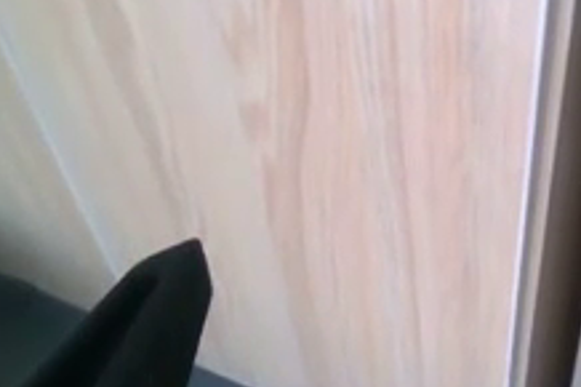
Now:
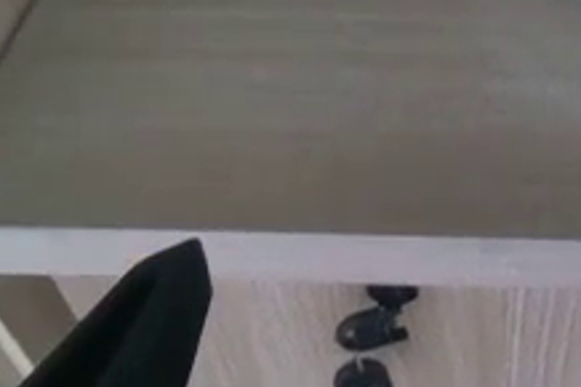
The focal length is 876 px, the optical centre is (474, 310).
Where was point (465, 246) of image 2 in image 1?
out of view
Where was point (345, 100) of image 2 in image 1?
out of view
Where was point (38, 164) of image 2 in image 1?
out of view
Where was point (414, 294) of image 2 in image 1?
out of view
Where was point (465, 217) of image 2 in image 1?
out of view
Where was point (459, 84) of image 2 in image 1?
out of view
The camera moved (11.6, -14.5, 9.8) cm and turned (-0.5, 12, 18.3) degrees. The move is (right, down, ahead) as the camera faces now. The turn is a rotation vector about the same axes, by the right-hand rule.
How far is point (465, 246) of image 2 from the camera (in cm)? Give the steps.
Same point in image 1: out of view, so can't triangulate
Depth: about 32.2 cm
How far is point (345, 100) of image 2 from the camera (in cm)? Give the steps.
Same point in image 1: out of view, so can't triangulate
Depth: about 36.2 cm
